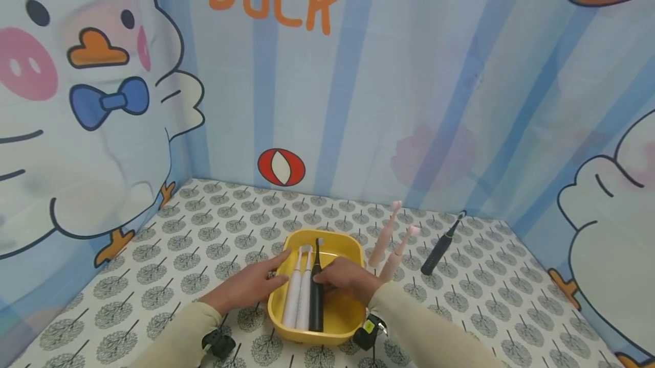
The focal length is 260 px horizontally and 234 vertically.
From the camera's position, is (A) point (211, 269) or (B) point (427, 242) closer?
(A) point (211, 269)

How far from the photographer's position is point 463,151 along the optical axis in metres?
0.716

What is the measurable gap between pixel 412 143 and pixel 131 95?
0.623 m

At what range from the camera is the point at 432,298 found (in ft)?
1.841

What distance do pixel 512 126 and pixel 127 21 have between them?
0.836 meters

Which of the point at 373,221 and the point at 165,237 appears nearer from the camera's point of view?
the point at 165,237

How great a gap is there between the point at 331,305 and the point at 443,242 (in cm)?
27.7

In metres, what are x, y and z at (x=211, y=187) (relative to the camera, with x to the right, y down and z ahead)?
(-0.339, 0.010, 0.765)

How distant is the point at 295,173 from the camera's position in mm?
782

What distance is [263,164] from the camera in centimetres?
77.4

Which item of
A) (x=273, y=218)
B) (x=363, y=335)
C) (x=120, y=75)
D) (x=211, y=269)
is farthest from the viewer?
(x=273, y=218)

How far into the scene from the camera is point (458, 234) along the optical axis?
2.517 feet

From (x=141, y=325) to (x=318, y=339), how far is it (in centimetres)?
29.0

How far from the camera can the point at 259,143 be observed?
0.731 m

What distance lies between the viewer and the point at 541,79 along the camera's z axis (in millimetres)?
611

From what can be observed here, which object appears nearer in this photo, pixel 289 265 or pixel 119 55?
pixel 119 55

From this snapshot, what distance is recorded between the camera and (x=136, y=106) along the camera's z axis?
19.22 inches

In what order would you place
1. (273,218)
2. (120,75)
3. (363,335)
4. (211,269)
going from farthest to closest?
(273,218)
(211,269)
(120,75)
(363,335)

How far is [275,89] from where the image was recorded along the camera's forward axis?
2.087 ft

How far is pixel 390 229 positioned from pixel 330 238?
13.6 cm

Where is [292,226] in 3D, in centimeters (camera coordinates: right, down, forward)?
(-9.4, 12.1, 68.1)

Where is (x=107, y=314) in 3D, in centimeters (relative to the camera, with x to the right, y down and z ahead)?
(-36.3, 23.7, 43.6)

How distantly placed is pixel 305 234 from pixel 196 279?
0.233m
